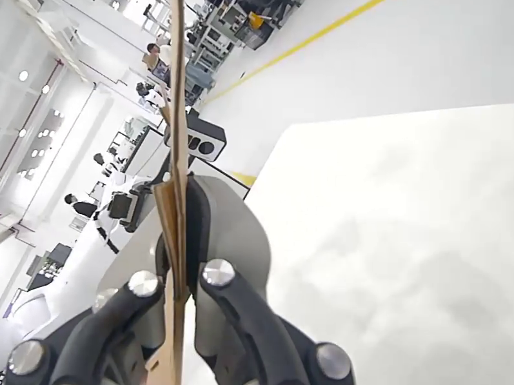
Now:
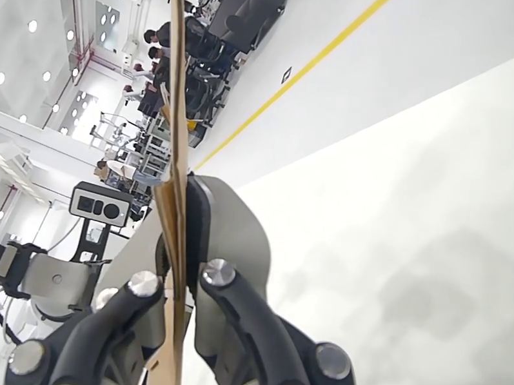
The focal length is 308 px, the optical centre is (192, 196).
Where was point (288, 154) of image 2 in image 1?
[356, 82]
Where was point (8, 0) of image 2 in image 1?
out of view
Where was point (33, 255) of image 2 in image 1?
moved
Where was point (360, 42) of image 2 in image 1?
out of view
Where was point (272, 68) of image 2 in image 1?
out of view
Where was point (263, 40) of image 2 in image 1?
out of view
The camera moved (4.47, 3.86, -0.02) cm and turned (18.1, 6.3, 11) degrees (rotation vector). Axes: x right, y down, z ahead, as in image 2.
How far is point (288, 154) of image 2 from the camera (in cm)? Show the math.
Match in image 1: (356, 82)
Lens distortion: too large to triangulate
Depth by eye ~ 195.5 cm
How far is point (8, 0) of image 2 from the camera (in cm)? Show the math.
Match in image 1: out of view, so can't triangulate
Depth by eye ~ 510.8 cm
